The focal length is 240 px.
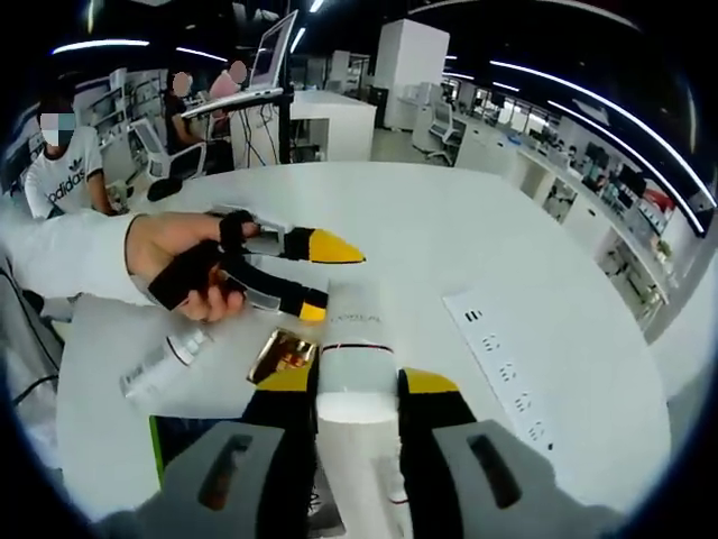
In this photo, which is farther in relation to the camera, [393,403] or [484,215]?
[484,215]

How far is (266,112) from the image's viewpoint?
4.562ft

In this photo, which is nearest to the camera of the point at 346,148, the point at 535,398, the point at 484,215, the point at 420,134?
the point at 535,398

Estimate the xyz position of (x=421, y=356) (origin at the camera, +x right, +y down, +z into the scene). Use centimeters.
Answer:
(6.4, 8.9, 22.1)

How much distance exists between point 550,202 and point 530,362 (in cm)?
359.1

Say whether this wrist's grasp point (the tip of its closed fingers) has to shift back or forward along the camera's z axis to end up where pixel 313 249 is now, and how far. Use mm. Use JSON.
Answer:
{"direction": "forward", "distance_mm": 30}

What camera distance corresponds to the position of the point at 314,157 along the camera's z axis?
2.054m

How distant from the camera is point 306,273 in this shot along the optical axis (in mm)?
284

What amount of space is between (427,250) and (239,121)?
1769 millimetres

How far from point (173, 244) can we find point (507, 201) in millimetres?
717

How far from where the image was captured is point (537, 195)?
222.3 centimetres

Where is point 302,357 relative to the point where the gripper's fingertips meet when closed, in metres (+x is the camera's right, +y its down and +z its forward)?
(-0.063, 0.028, 0.078)

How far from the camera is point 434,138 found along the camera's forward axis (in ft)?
9.484

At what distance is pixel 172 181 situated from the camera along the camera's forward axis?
0.407 meters

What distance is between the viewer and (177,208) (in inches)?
14.36

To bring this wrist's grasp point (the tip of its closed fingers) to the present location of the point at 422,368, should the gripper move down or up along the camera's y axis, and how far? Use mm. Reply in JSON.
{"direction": "down", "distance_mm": 43}

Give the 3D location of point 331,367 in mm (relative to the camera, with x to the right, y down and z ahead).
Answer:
(-12, 46, 102)

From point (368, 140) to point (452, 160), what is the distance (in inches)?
63.69

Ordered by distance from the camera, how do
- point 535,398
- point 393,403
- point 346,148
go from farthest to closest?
point 346,148, point 535,398, point 393,403

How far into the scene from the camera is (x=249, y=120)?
4.564 feet

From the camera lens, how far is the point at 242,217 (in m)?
0.157

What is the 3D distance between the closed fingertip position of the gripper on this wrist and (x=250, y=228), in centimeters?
12.6

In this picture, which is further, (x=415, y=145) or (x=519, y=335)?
(x=415, y=145)

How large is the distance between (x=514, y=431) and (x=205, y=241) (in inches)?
13.29

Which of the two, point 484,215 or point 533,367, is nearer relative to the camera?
point 533,367

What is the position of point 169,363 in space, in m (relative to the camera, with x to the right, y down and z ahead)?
(-0.172, 0.087, 0.153)

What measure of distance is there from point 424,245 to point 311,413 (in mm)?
314
